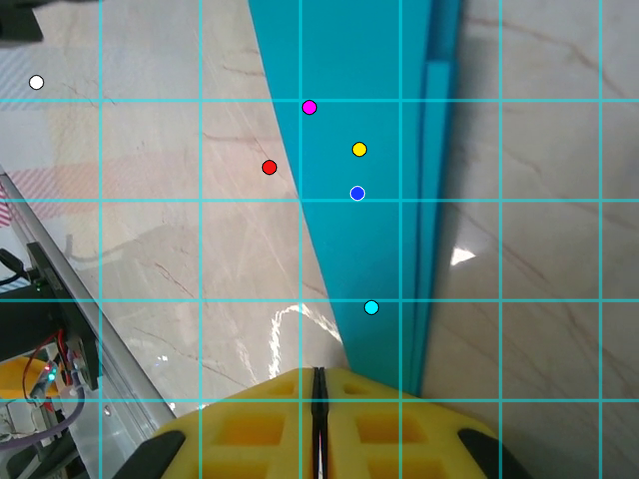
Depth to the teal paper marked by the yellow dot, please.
The camera is 66 millimetres from the teal paper marked by the yellow dot.
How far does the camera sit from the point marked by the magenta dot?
The camera is 72 millimetres from the point marked by the magenta dot.
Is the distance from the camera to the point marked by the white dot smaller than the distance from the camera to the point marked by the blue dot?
no
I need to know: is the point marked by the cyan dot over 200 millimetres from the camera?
no
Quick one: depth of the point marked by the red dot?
Close to 92 millimetres.
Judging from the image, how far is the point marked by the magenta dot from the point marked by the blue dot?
It comes to 18 millimetres.
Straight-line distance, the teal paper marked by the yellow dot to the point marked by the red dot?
Just about 31 millimetres.
